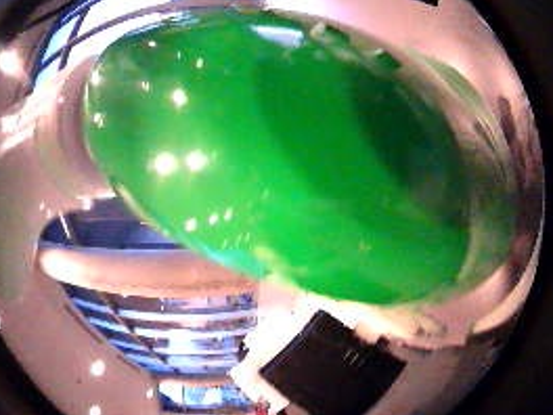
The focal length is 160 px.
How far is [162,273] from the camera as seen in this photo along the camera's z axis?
4.487 ft

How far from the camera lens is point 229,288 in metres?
1.61

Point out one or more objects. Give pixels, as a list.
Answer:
- green spray bottle [290,147]

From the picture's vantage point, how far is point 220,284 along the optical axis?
1573mm

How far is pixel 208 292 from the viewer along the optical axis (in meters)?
1.53

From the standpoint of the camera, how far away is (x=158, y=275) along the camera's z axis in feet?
4.42

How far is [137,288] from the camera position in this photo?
125.5 cm

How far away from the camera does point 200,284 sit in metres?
1.50
